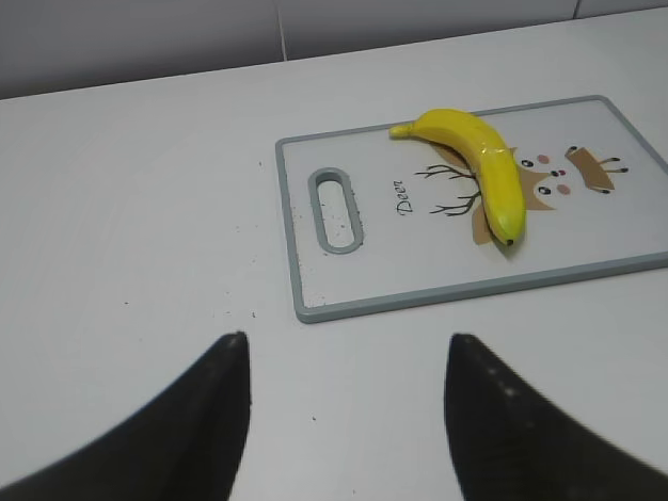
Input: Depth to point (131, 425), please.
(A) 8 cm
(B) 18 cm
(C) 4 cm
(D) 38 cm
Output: A
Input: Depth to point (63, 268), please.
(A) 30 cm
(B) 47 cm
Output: B
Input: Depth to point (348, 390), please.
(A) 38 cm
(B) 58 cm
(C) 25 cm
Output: A
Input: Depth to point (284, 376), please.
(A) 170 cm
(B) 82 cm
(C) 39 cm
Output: C
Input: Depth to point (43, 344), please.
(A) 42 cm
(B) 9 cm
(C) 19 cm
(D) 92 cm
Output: A
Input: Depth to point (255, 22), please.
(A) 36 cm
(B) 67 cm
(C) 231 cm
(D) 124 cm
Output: B
